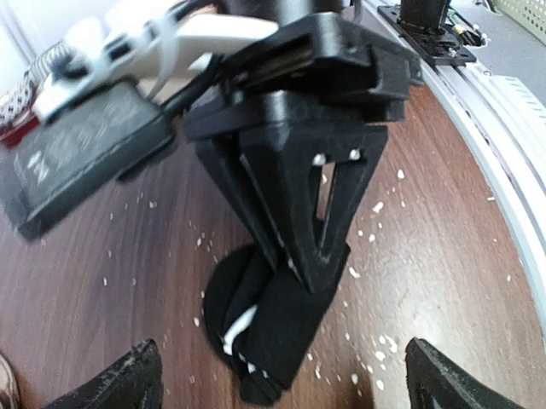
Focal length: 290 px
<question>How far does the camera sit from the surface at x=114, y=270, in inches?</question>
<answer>About 6.8 inches.</answer>
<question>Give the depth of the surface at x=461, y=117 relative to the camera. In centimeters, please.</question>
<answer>I'd say 20.8 centimeters.</answer>
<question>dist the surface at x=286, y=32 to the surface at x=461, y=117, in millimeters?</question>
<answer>211 millimeters</answer>
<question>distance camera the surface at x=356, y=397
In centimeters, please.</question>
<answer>Its depth is about 11.5 centimeters.</answer>
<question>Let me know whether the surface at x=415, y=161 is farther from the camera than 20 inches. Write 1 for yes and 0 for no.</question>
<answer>0</answer>
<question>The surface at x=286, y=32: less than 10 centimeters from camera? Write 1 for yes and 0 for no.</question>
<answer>1</answer>
